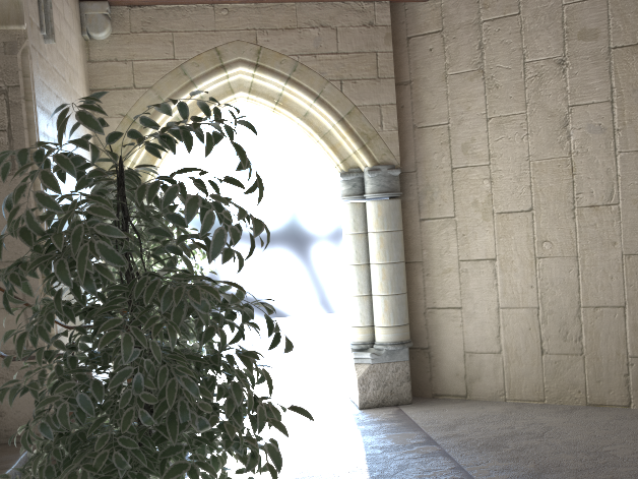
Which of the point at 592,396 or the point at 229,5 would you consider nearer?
the point at 592,396

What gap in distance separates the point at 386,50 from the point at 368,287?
173 cm

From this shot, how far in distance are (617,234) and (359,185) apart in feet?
6.31

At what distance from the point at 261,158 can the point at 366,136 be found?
198cm

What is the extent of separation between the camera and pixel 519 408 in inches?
240

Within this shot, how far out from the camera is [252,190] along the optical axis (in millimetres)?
2255

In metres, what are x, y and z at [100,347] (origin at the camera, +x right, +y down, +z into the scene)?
(-0.44, 0.22, 1.83)

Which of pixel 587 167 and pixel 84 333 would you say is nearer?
pixel 84 333

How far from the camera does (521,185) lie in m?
6.23

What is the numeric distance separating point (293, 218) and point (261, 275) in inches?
23.6

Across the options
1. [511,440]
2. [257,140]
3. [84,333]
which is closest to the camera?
[84,333]

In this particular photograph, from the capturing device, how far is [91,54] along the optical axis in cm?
638

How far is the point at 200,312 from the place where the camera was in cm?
201

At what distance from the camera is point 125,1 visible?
20.7ft

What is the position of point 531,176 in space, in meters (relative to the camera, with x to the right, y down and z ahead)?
(1.47, -0.44, 6.18)

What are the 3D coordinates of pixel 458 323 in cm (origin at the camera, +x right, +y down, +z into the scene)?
(103, 62, 659)

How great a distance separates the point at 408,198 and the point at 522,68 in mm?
1290

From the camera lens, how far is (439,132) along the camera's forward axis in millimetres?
6629

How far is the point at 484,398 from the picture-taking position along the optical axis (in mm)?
6477

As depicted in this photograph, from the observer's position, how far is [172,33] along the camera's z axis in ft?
21.1

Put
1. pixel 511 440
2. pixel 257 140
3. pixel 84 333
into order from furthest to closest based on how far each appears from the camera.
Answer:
pixel 257 140 > pixel 511 440 > pixel 84 333

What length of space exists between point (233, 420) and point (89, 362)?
354 mm

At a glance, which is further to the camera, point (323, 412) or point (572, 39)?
point (323, 412)
